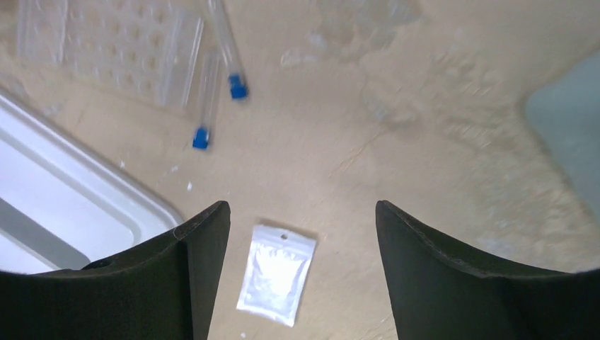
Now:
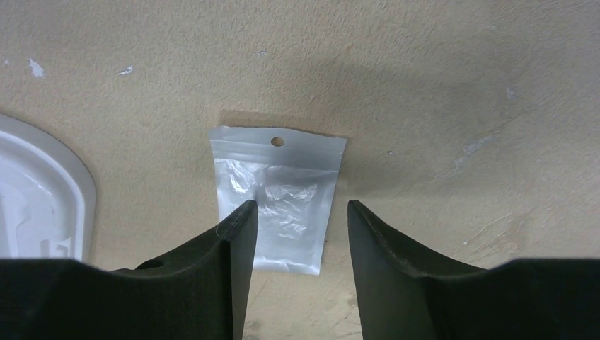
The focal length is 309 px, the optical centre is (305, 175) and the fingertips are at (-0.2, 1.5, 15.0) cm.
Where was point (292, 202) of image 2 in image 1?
[285, 272]
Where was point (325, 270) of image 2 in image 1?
[297, 326]
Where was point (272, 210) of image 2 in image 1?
[273, 275]
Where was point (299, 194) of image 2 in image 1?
[289, 267]
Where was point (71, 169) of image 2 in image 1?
[178, 222]
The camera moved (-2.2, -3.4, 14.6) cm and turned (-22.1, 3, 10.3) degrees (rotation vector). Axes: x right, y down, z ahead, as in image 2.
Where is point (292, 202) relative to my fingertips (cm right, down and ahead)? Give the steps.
In image 1: (285, 272)
Lens distortion: small
With the camera's turn undone = (285, 272) rotated by (22.1, -3, -10.3) degrees = (276, 154)
Shift in y = 154 - 202 = -48 px
Pixels from centre = 154 - 175 = -21 px
Depth = (focal length · move down - pixels from centre · move ahead) / shift = (309 · (-3.4) - (-21) · 14.6) / (-48) = (-1050.6 - (-306.6)) / (-48) = -744 / (-48) = 15.5 cm
Right of the camera = (x - centre x) · depth / focal length = (292 - 305) · 15.5 / 309 = -0.7 cm
Down from the camera = (y - centre y) · depth / focal length = (202 - 175) · 15.5 / 309 = 1.4 cm
Offset = (right, down, depth) - fingertips = (-0.7, 1.4, 15.5) - (-0.2, 1.5, 15.0) = (-0.5, -0.1, 0.5) cm
If I closed now, would that point be between the fingertips? yes
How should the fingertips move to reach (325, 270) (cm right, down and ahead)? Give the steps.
In image 1: (297, 326)
Lens distortion: small
With the camera's turn undone = (297, 326) rotated by (22.1, -3, -10.3) degrees = (297, 197)
Shift in y = 197 - 270 = -73 px
Pixels from centre = 197 - 175 = 22 px
Depth = (focal length · move down - pixels from centre · move ahead) / shift = (309 · (-3.4) - 22 · 14.6) / (-73) = (-1050.6 - 321.2) / (-73) = -1371.8 / (-73) = 18.8 cm
Right of the camera = (x - centre x) · depth / focal length = (325 - 305) · 18.8 / 309 = 1.2 cm
Down from the camera = (y - centre y) · depth / focal length = (270 - 175) · 18.8 / 309 = 5.8 cm
Offset = (right, down, depth) - fingertips = (1.2, 5.8, 18.8) - (-0.2, 1.5, 15.0) = (1.4, 4.3, 3.8) cm
If I closed now, would that point be between the fingertips? no
